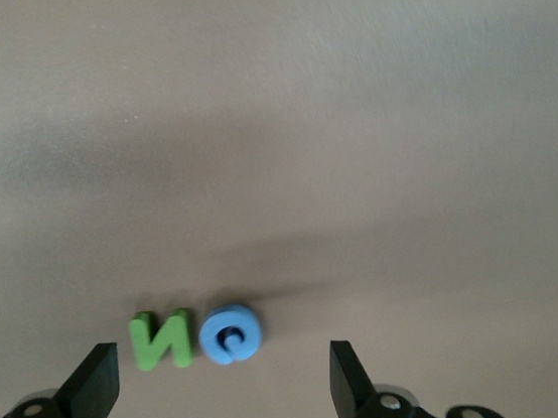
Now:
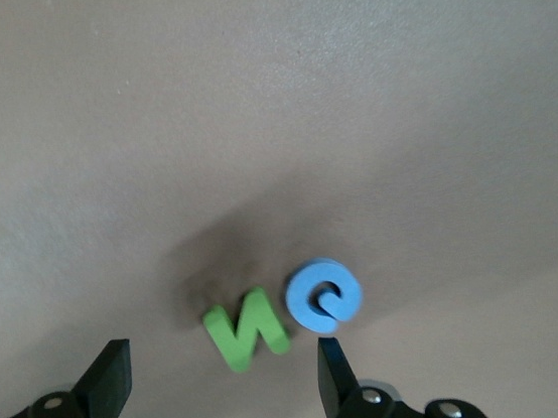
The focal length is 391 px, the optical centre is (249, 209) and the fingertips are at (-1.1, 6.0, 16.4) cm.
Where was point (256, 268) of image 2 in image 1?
[186, 294]
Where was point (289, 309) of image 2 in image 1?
[199, 338]
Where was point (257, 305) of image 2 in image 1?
[175, 326]
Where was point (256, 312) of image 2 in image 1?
[173, 331]
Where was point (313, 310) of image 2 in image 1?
[218, 346]
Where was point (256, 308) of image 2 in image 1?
[174, 328]
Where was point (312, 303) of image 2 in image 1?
[219, 340]
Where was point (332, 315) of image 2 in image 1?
[231, 354]
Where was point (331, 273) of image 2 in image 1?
[241, 322]
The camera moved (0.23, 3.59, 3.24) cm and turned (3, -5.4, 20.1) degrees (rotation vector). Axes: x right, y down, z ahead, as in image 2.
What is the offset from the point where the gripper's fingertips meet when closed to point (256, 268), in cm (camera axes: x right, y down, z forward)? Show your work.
In image 1: (186, 294)
Lens distortion: small
Without the rotation = (186, 294) rotated by (-3, 5.4, -20.1) degrees = (259, 325)
Disparity in y = 325 − 268 = 57 px
Pixels from centre = 325 − 209 = 116 px
Depth = (focal length × move down − pixels from centre × move ahead) ÷ disparity = (391 × 3.59 − 116 × 3.24) ÷ 57 = (1403.69 − 375.84) ÷ 57 = 1027.85 ÷ 57 = 18.0 cm
Right of the camera = (x − centre x) × depth ÷ focal length = (256 − 249) × 18.0 ÷ 391 = 0.3 cm
Down from the camera = (y − centre y) × depth ÷ focal length = (268 − 209) × 18.0 ÷ 391 = 2.7 cm
From the fingertips = (right, down, depth) − fingertips = (0.3, 2.7, 18.0) − (-1.1, 6.0, 16.4) = (1.4, -3.3, 1.6) cm
Between the fingers? no
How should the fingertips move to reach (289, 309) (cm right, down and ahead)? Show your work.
In image 1: (199, 338)
Lens distortion: small
Without the rotation = (199, 338) rotated by (-3, 5.4, -20.1) degrees = (286, 364)
Disparity in y = 364 − 309 = 55 px
Pixels from centre = 364 − 209 = 155 px
Depth = (focal length × move down − pixels from centre × move ahead) ÷ disparity = (391 × 3.59 − 155 × 3.24) ÷ 55 = (1403.69 − 502.2) ÷ 55 = 901.49 ÷ 55 = 16.4 cm
Right of the camera = (x − centre x) × depth ÷ focal length = (289 − 249) × 16.4 ÷ 391 = 1.7 cm
Down from the camera = (y − centre y) × depth ÷ focal length = (309 − 209) × 16.4 ÷ 391 = 4.2 cm
From the fingertips = (right, down, depth) − fingertips = (1.7, 4.2, 16.4) − (-1.1, 6.0, 16.4) = (2.8, -1.8, 0.0) cm
Between the fingers? maybe
